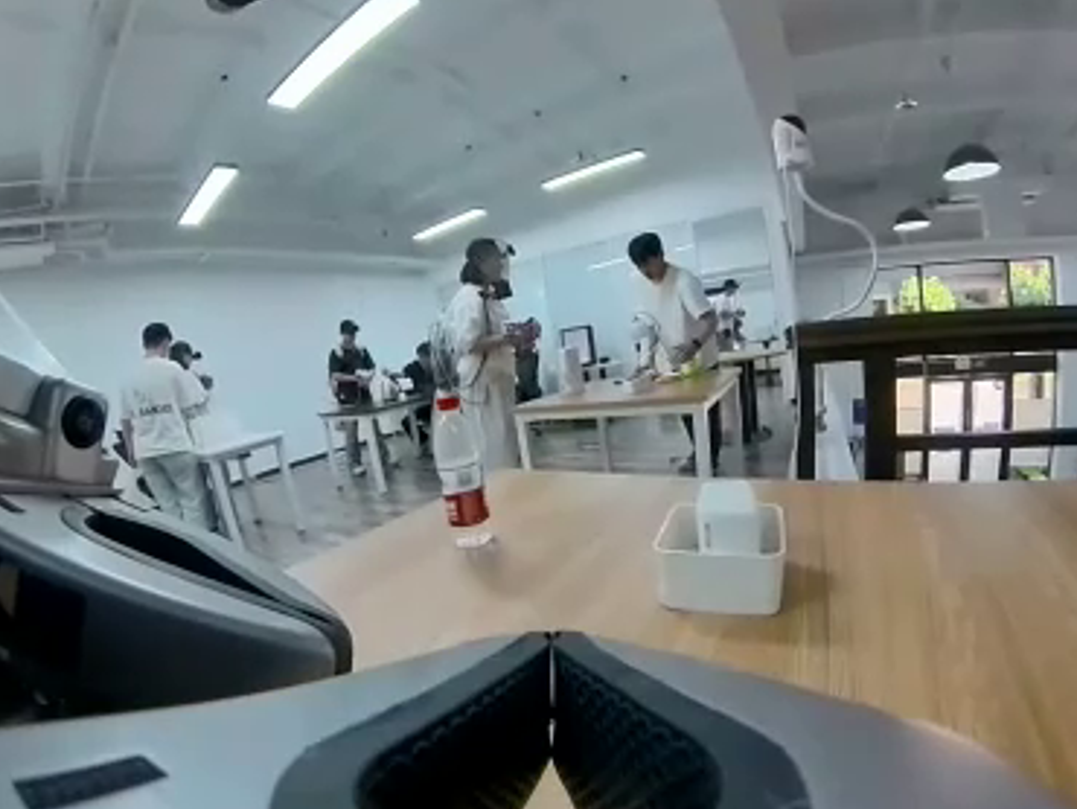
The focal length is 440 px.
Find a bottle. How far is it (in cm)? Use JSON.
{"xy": [452, 437], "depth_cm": 61.3}
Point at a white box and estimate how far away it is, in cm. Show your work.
Location: (691, 580)
Endpoints: (656, 560), (784, 560)
Apparent size = 784 - 656 = 128 px
True size ~ 12.0 cm
Distance from the camera = focal length * true size / apparent size = 440 * 12.0 / 128 = 41.2 cm
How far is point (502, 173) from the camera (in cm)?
524.1
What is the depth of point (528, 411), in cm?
207.8
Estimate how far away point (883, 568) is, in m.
0.400
